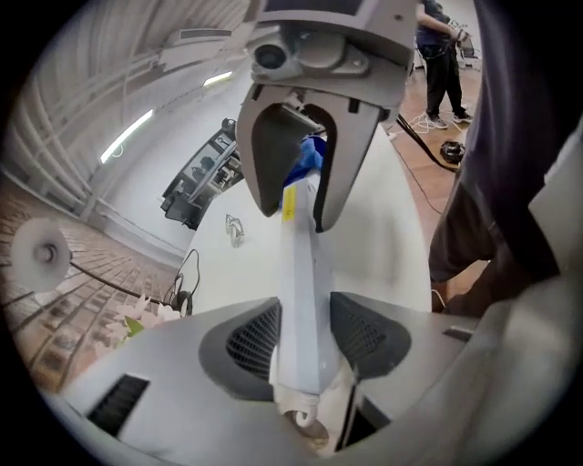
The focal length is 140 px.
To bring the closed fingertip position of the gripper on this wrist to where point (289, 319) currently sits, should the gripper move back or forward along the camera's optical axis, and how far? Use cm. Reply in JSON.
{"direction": "back", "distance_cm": 1.9}

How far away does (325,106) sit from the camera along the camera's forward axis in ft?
0.207

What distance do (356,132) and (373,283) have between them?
118 millimetres

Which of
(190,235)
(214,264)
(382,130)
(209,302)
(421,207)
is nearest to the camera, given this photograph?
(382,130)

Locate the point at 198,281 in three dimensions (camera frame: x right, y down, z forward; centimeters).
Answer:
(-28.7, 15.0, 31.1)

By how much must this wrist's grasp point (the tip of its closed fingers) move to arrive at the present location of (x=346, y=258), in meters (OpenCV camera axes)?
(0.038, -0.022, 0.027)

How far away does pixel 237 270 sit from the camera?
0.235 m

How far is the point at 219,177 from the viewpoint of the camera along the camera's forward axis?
2.726m

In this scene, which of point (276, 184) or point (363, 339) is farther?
point (276, 184)

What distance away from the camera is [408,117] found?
1.123 metres

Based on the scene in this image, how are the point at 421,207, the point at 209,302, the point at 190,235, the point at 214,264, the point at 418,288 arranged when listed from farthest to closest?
1. the point at 190,235
2. the point at 421,207
3. the point at 214,264
4. the point at 209,302
5. the point at 418,288

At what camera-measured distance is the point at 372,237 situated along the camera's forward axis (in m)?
0.131

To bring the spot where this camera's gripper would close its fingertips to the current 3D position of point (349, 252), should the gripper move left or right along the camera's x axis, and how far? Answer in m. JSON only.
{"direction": "right", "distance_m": 0.041}

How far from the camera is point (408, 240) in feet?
0.356

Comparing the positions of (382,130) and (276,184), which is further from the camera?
(382,130)

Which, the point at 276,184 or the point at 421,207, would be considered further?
the point at 421,207

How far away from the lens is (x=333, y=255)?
0.481 ft

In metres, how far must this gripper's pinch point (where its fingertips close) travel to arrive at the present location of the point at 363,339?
0.056

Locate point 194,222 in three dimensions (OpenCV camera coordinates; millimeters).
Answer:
(-2026, -95, 2195)

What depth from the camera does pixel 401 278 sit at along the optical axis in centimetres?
9.9

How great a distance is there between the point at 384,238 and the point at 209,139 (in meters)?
4.728

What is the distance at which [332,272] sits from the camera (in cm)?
13.8

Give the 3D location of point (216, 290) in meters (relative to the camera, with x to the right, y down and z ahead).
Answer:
(-0.180, 0.133, 0.245)

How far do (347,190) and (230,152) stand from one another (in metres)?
2.776

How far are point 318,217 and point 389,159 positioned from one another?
153mm

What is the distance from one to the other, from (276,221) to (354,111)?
0.651 ft

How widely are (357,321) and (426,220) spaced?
0.983 metres
